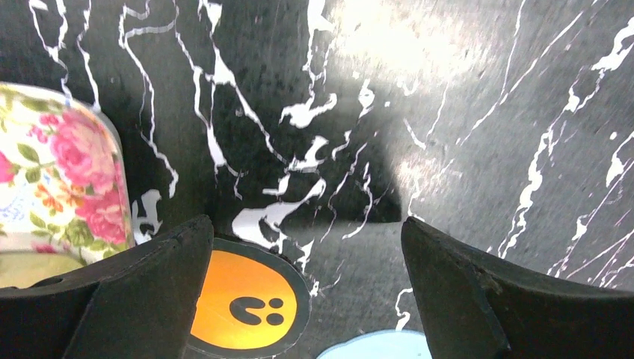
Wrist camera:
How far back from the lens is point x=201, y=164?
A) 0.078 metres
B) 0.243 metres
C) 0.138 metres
C
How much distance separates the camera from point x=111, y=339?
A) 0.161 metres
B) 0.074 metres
B
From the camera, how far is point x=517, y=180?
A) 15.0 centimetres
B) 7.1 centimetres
A
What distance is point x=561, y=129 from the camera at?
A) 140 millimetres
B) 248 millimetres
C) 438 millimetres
A
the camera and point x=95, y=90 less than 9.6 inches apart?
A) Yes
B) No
A
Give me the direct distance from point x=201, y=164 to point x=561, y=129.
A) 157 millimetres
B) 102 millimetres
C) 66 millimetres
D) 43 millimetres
A
